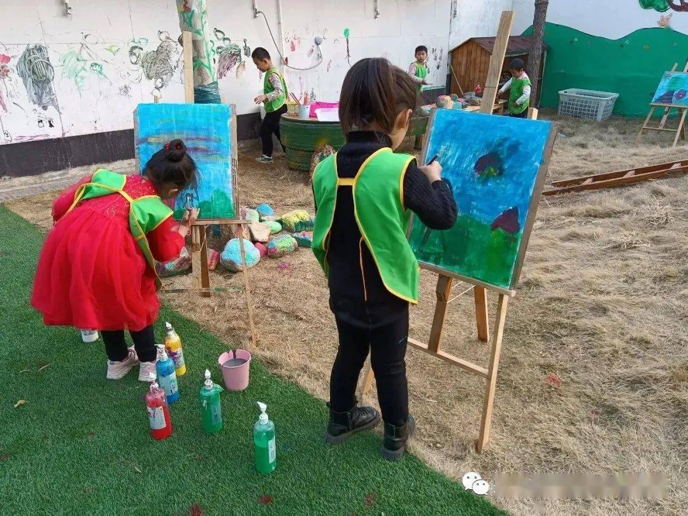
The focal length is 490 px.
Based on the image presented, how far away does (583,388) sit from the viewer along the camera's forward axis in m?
2.75

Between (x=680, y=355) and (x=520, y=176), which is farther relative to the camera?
(x=680, y=355)

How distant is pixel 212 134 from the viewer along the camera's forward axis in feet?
10.1

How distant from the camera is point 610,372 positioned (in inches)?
112

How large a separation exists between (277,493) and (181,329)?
1.59 metres

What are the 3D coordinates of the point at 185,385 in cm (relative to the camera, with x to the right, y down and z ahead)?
(-91, 73, 282)

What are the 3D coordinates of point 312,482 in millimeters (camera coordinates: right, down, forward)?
(-140, 995, 2176)

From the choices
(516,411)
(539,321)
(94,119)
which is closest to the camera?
(516,411)

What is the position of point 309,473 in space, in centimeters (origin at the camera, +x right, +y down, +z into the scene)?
(-16, 98, 222)

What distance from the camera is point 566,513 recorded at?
2027 mm

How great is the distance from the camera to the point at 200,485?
2.17m

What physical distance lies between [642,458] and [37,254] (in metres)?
4.86

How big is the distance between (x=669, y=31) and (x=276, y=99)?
832cm

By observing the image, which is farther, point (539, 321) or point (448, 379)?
point (539, 321)

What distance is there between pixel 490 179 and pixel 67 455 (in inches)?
93.7

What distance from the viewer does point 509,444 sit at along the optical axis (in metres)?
2.38

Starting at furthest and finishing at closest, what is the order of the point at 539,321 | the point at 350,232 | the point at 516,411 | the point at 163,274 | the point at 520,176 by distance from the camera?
the point at 163,274, the point at 539,321, the point at 516,411, the point at 520,176, the point at 350,232

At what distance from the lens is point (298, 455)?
7.61 feet

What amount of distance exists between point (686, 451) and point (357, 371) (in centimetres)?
160

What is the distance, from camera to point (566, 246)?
454 centimetres

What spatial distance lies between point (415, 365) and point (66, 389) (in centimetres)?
203

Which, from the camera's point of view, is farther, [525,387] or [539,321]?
[539,321]

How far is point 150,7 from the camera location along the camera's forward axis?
267 inches
